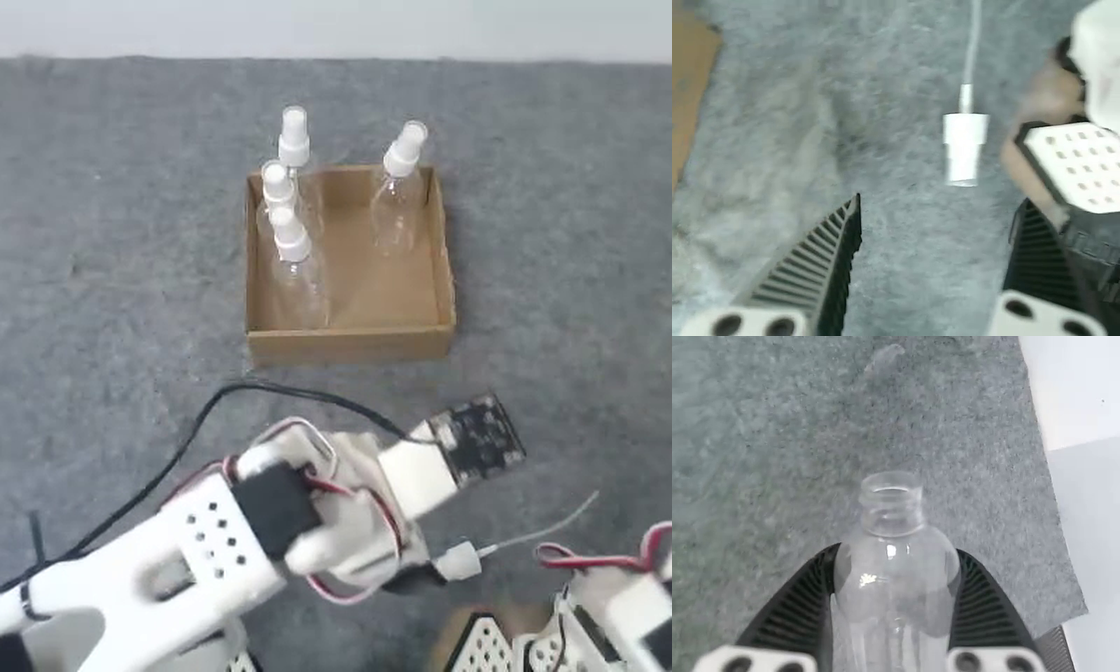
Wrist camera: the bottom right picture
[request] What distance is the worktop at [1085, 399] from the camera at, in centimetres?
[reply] Estimated at 36.1 cm.
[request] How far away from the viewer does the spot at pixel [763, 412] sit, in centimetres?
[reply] Looks like 25.9 cm.
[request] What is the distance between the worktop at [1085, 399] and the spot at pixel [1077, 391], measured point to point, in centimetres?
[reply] About 1.3 cm, straight-line.
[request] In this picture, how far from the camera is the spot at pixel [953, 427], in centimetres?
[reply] Its depth is about 33.6 cm.
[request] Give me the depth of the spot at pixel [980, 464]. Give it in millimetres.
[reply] Around 348 mm.
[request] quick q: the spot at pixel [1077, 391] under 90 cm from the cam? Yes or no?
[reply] Yes.
